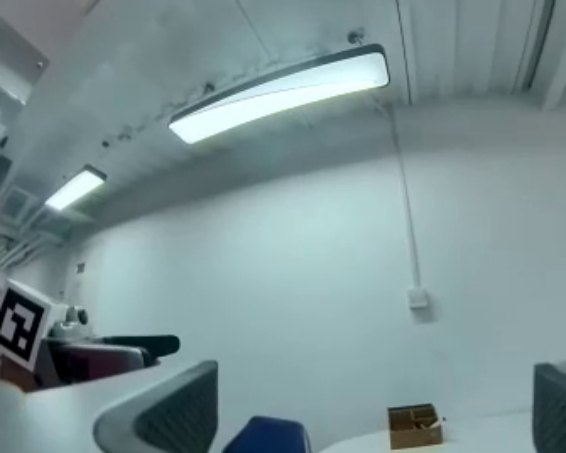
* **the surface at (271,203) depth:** 1.701 m
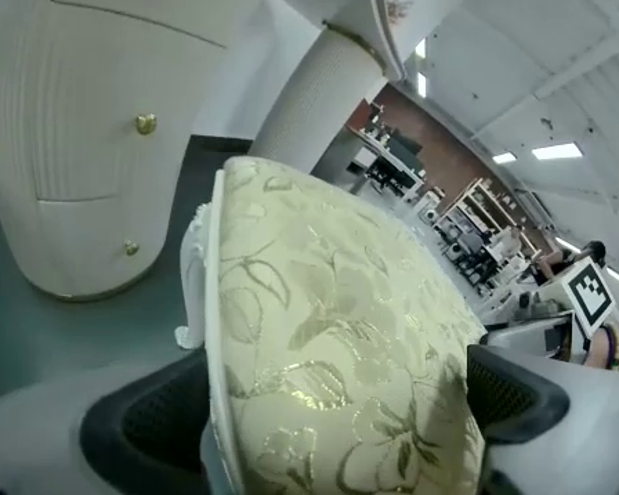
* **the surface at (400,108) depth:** 4.980 m
